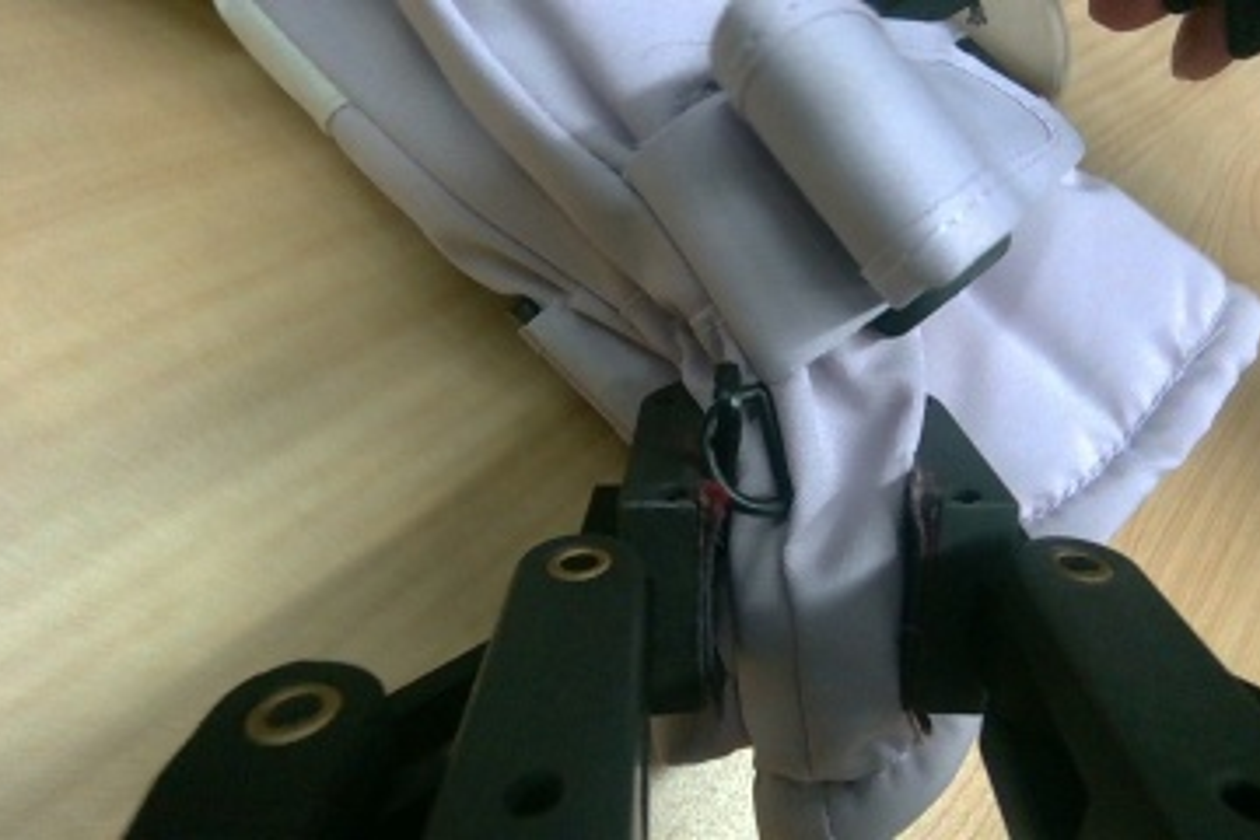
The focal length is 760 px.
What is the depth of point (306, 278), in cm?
12.5
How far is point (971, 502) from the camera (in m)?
0.078
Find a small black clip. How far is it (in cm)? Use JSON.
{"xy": [743, 400], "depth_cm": 8.9}
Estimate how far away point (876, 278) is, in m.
0.079
